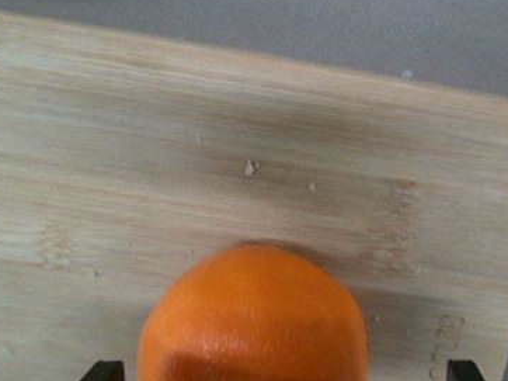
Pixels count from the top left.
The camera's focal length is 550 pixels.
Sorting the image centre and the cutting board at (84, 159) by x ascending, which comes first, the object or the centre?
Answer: The object
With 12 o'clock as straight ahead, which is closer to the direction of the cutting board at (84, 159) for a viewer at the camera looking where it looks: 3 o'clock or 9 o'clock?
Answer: 9 o'clock
